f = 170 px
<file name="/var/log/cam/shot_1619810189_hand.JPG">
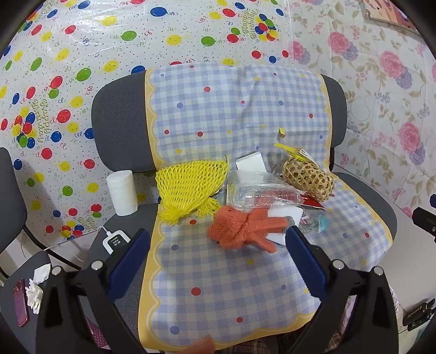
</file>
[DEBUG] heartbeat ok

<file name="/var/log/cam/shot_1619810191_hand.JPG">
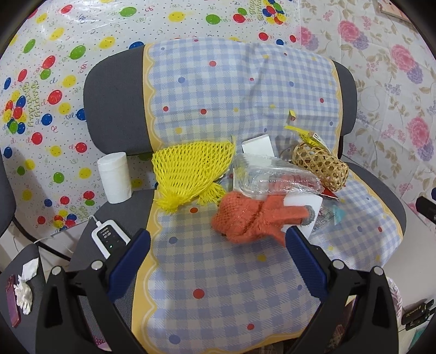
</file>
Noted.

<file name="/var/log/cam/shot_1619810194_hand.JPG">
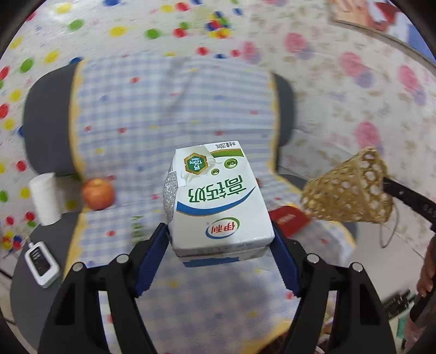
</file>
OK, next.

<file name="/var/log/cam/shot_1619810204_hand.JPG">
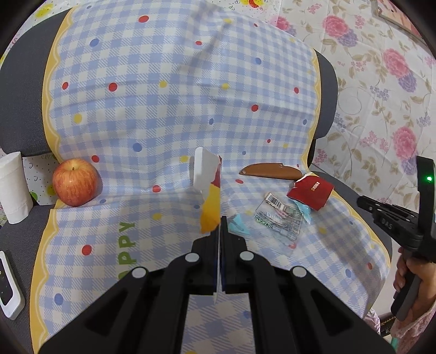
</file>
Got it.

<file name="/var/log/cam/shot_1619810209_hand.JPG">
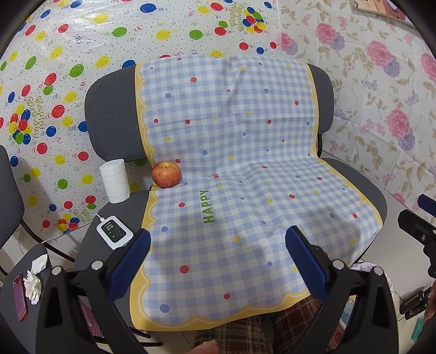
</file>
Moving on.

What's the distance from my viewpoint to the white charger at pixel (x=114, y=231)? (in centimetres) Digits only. 29.9
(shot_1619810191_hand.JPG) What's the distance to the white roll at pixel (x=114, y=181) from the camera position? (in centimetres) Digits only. 32.4
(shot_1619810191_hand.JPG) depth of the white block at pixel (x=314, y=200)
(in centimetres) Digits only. 22.0
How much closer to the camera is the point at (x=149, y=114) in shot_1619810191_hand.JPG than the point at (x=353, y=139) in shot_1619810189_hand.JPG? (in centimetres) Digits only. 19.6
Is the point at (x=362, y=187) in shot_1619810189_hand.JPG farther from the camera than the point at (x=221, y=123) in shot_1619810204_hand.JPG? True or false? True.
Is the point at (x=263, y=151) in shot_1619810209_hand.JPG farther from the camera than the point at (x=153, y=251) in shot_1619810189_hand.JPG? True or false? True.
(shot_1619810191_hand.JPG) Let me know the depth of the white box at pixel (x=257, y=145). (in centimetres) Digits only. 43.0
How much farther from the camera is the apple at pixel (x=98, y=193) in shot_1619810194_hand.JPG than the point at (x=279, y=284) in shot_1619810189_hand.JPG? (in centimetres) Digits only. 7.4
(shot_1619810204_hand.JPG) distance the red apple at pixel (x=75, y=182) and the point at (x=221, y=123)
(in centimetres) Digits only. 25.9
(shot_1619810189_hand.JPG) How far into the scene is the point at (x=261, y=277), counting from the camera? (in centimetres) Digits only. 23.8
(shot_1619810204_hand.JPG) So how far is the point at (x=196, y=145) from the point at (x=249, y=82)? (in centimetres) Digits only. 15.3
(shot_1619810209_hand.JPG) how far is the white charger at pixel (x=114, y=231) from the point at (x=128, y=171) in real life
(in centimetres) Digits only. 34.3
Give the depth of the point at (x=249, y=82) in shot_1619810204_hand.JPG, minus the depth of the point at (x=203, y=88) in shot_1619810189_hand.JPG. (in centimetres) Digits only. -10.7
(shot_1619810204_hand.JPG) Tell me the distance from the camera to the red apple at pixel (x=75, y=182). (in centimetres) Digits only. 17.5
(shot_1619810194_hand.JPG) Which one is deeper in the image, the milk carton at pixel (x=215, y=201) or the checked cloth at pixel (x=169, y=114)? checked cloth
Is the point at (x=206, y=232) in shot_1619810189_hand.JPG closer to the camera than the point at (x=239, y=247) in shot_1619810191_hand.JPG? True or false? False.
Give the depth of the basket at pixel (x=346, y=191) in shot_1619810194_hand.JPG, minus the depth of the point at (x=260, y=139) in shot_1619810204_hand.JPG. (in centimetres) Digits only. -20.5
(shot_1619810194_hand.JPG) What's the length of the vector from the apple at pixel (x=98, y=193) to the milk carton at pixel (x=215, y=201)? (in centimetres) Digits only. 31.9
